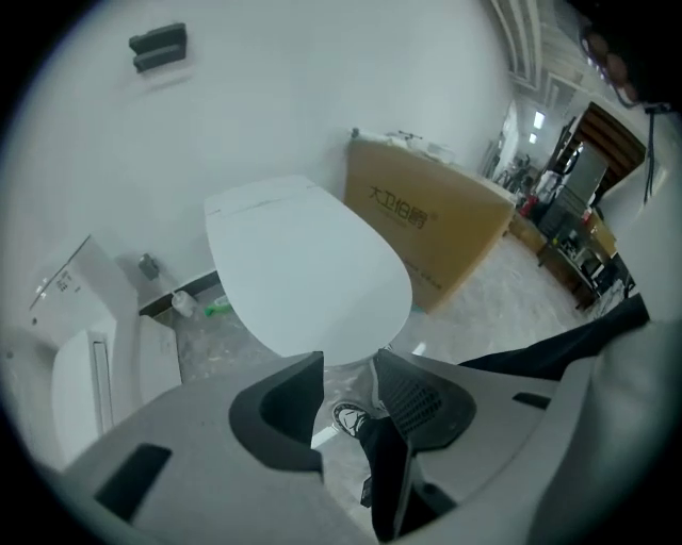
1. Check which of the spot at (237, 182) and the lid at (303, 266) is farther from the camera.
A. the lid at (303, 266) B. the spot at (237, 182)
B
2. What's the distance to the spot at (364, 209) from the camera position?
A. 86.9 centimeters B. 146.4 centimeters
A
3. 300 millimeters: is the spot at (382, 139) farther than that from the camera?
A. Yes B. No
A
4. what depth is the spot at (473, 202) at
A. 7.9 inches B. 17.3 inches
B
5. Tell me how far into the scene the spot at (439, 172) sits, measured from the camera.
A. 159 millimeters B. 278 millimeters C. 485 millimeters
C
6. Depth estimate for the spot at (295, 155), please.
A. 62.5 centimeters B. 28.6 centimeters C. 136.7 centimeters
A
